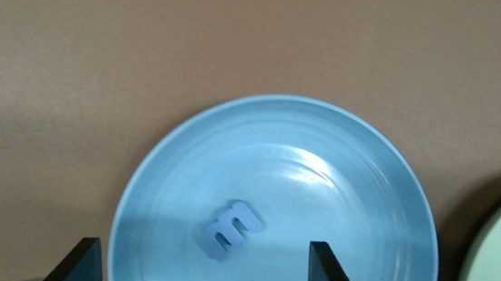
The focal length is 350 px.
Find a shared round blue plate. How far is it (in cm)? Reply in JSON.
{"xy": [372, 203], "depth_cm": 22.5}
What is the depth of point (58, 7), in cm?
23.0
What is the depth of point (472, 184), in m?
0.241
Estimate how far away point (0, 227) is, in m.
0.222
